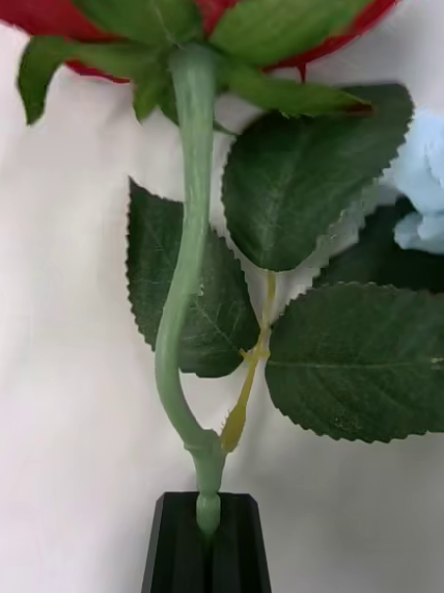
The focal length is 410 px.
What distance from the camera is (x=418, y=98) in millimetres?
126

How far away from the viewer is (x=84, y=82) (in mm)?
117

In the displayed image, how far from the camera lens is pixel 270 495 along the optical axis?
11.9 centimetres

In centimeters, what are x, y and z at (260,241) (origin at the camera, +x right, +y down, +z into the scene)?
(1.1, -1.5, 11.5)

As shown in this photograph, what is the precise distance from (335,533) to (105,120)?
13.9cm

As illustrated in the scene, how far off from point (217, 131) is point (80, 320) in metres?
0.068

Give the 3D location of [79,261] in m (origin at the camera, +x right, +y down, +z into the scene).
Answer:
(-0.040, -0.010, 0.114)

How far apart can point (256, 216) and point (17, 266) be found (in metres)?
0.069

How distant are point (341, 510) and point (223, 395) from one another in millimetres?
50

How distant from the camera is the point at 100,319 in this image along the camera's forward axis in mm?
114

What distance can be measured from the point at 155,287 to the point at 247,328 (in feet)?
0.093

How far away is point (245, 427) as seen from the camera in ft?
0.389

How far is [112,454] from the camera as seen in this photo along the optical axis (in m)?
0.113

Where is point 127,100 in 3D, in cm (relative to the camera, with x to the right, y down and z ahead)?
(-2.8, -5.7, 11.7)

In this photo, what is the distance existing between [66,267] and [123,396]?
40mm

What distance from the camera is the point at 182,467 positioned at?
0.382 ft

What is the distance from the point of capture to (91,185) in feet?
0.380

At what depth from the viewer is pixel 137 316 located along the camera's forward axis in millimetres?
114
